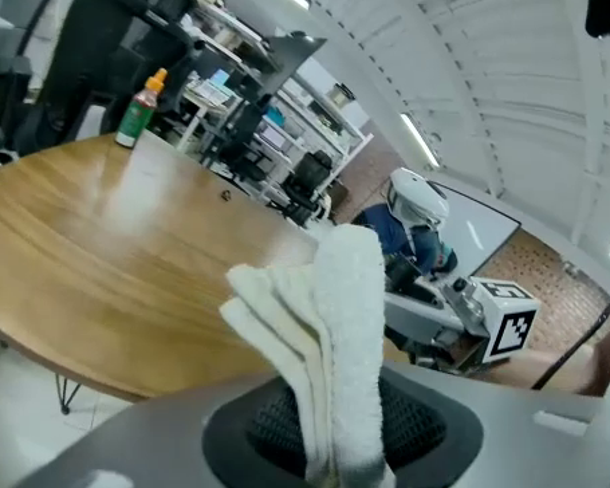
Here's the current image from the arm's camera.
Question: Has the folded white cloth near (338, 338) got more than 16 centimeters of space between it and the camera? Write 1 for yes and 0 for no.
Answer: 0

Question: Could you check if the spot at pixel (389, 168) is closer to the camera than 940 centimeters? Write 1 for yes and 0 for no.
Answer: 1

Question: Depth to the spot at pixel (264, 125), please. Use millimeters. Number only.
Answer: 2775

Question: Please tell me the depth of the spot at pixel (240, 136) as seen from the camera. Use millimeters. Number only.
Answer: 2093

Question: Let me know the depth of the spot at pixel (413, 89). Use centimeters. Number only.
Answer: 255.2

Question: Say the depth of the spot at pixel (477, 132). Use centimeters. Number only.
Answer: 194.7

